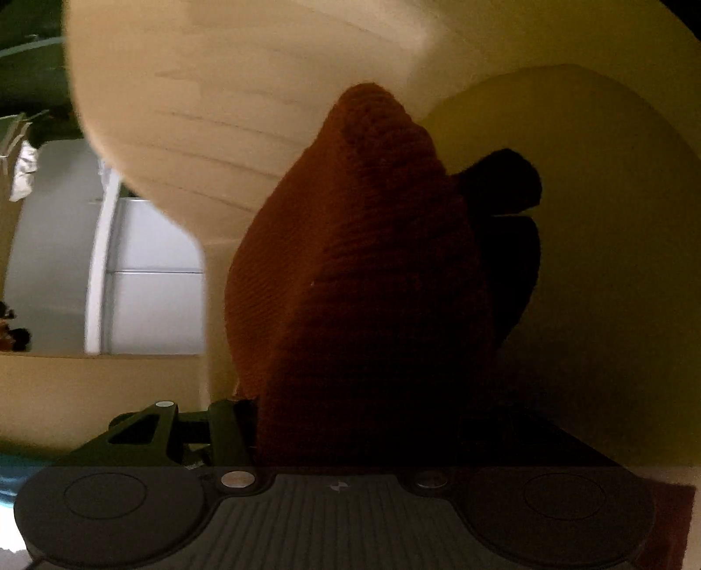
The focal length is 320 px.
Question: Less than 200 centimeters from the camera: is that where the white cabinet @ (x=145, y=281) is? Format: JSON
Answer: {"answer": true}

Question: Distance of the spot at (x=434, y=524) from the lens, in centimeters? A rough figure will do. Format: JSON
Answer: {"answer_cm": 4}

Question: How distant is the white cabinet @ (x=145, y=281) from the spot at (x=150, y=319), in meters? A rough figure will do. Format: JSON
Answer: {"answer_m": 0.12}

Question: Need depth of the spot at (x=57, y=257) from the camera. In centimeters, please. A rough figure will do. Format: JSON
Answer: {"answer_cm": 109}

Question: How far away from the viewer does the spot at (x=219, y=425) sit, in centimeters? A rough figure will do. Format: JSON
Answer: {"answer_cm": 8}

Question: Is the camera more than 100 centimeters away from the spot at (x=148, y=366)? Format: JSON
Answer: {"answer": false}

